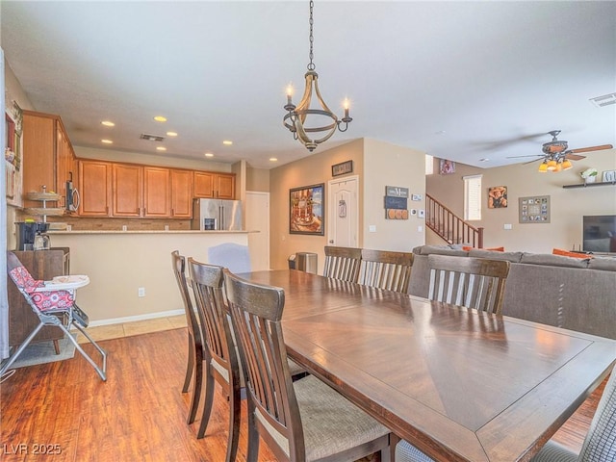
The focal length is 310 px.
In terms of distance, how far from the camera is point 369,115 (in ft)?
12.7

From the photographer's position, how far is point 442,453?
625mm

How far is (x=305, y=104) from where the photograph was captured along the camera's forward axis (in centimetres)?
199

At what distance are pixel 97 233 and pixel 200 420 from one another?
9.19 ft

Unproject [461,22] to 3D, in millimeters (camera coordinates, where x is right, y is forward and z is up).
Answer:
(1066, 2137, 1446)

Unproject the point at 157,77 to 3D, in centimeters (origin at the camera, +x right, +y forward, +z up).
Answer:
(-143, 291, 145)

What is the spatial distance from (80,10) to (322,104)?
5.59 feet

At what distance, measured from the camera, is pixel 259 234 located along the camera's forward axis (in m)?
7.38

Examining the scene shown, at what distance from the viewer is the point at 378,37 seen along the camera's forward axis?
2285 mm

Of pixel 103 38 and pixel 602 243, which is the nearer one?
pixel 103 38

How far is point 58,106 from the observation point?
143 inches

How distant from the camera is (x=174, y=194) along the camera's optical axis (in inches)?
236

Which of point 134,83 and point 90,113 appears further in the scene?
point 90,113

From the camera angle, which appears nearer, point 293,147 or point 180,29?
point 180,29

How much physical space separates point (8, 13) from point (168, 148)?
3.62 meters

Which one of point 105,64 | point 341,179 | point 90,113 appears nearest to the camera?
point 105,64

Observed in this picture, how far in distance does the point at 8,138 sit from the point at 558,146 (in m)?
6.48

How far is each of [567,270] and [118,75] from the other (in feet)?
15.0

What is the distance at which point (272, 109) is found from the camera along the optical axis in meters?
3.71

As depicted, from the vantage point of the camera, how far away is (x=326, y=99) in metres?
3.42

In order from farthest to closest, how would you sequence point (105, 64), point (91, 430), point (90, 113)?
point (90, 113) > point (105, 64) > point (91, 430)

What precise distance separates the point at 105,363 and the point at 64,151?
8.90 ft

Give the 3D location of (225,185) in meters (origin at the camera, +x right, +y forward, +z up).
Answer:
(-1.75, 6.56, 0.97)
